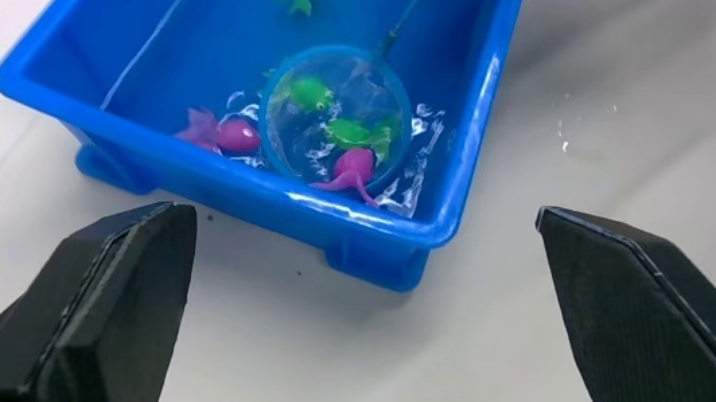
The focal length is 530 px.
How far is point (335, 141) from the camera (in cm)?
25.0
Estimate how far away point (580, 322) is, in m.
0.08
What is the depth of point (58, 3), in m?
0.22
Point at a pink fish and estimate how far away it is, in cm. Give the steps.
Position in the image: (353, 168)
Endpoints: (346, 188), (360, 148)
Apparent size = sqrt((360 - 346)^2 + (188 - 148)^2) = 42 px
Actual size ≈ 1.9 cm
Depth = focal length * actual size / apparent size = 530 * 1.9 / 42 = 24.0 cm
